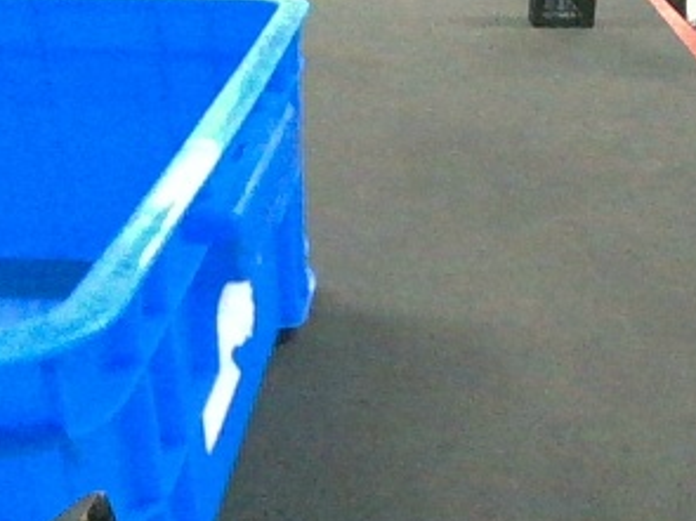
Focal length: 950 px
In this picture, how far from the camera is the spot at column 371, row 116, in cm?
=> 88.5 cm or so.
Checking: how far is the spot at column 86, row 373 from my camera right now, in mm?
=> Depth: 232 mm.
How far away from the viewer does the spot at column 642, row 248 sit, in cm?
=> About 63.6 cm.
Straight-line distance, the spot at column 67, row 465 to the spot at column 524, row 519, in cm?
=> It's about 22.1 cm.
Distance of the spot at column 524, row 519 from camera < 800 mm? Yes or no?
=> yes
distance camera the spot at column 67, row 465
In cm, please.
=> Approximately 23.5 cm.
